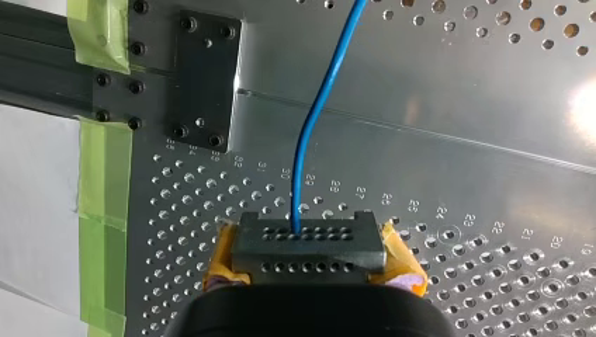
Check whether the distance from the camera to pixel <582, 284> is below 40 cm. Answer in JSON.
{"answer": true}
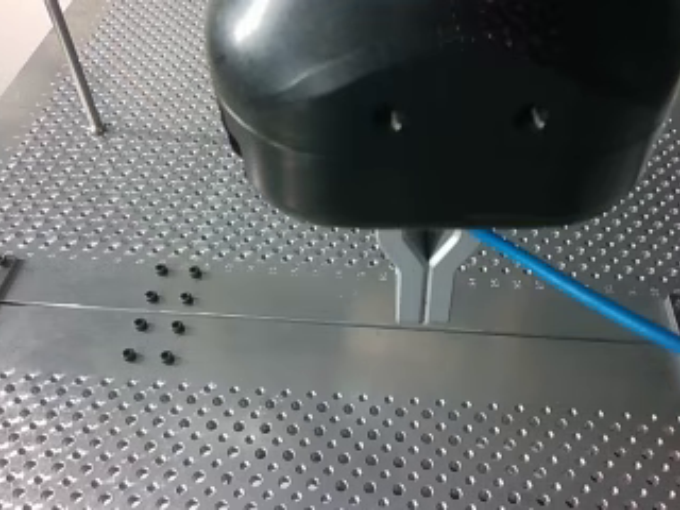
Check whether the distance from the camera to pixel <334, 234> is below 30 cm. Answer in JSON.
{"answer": false}
